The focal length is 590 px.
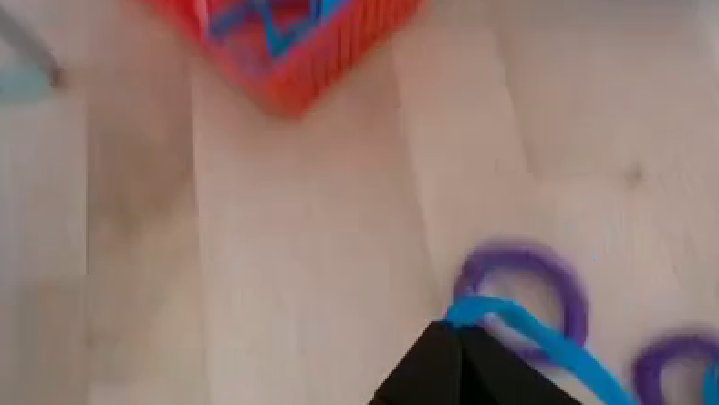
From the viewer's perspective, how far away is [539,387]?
76mm

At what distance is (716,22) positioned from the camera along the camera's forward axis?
0.905 ft

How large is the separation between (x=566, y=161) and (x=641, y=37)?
76 mm

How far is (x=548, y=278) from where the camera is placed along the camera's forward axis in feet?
0.78

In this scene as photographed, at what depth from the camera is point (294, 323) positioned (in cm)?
24.6

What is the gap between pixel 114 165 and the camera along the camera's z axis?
0.928 feet

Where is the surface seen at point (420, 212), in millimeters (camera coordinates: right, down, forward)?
(27, 5, 257)

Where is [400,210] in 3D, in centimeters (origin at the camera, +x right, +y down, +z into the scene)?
(1.8, 0.4, 25.9)

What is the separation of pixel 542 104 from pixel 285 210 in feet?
0.41

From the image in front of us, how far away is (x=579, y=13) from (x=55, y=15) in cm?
26.4

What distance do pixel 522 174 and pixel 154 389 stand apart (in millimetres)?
181

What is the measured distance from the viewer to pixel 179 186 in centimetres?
27.5

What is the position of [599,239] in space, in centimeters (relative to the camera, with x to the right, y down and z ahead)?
(10.1, 1.6, 24.3)

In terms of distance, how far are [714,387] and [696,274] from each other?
47mm

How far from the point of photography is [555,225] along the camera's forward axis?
248 mm

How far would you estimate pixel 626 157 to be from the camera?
0.838 feet

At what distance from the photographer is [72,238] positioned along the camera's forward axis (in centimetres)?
27.1

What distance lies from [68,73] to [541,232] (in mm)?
240
